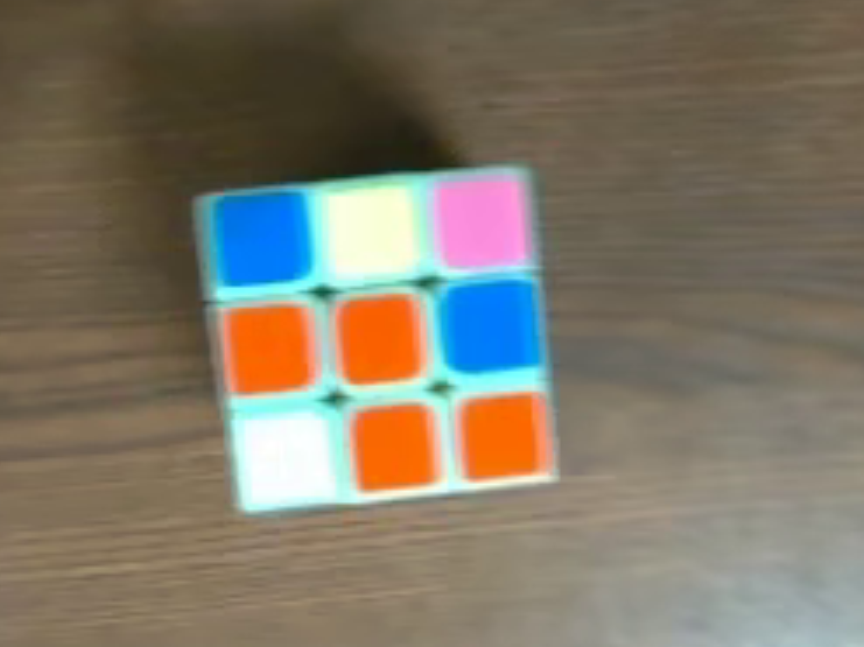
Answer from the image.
* **the colour cube at (x=372, y=271) measured width:** 57 mm
